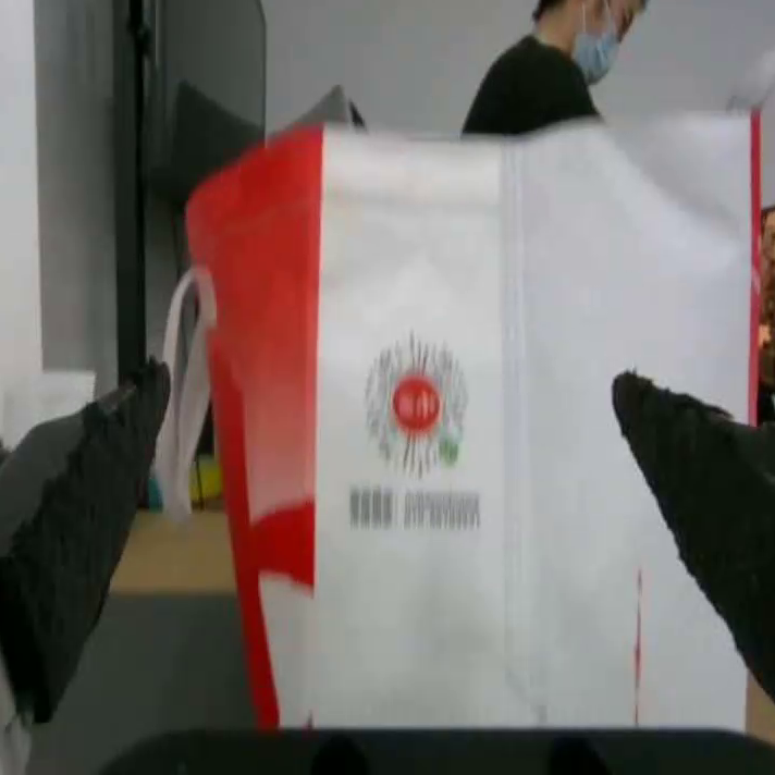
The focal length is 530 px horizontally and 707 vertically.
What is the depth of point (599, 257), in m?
0.23
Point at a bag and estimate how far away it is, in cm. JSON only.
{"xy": [455, 555], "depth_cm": 22.7}
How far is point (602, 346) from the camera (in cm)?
23.0
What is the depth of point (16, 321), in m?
0.82
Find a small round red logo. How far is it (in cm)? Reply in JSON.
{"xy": [416, 397], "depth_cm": 22.9}
